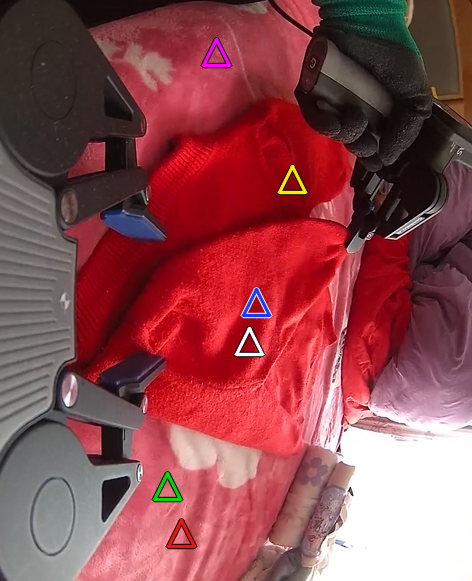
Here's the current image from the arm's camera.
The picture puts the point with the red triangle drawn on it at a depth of 214 millimeters.
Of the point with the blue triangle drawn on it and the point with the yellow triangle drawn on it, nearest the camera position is the point with the blue triangle drawn on it.
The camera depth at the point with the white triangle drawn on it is 224 millimeters.
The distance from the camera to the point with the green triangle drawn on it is 196 millimeters.
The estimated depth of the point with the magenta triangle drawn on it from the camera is 172 millimeters.
